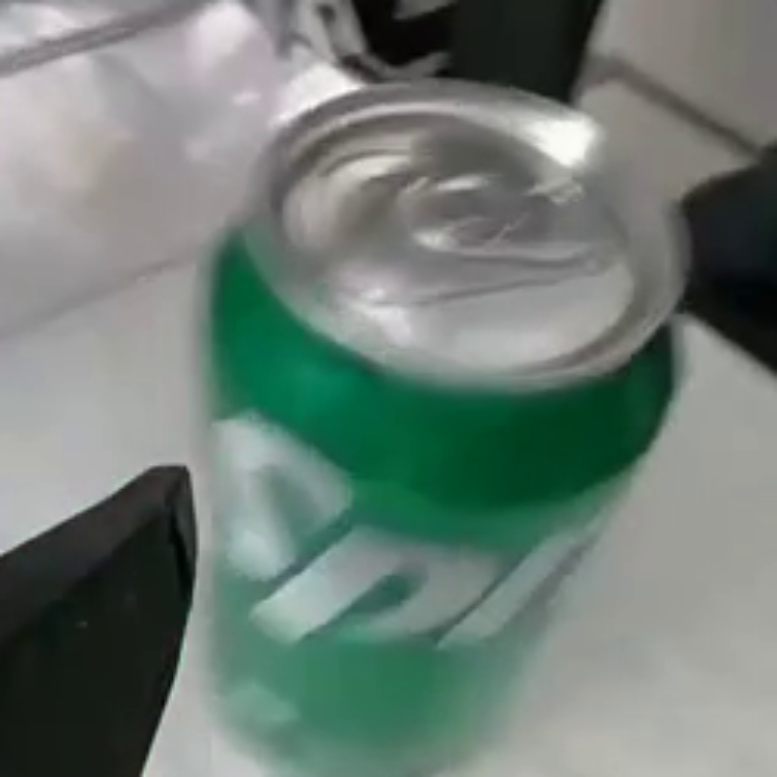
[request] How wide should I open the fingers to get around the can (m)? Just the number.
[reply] 0.055
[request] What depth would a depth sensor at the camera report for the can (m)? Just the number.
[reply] 0.110
